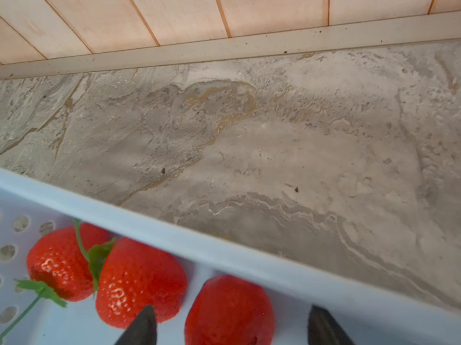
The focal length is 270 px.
How far forward along the gripper's axis does the strawberry at [143, 275] sit relative to the gripper's fingertips? Roughly is fine. Approx. 3 cm.
Left or right: which way must the jaws travel to line up with the strawberry at [143, 275]? Left.
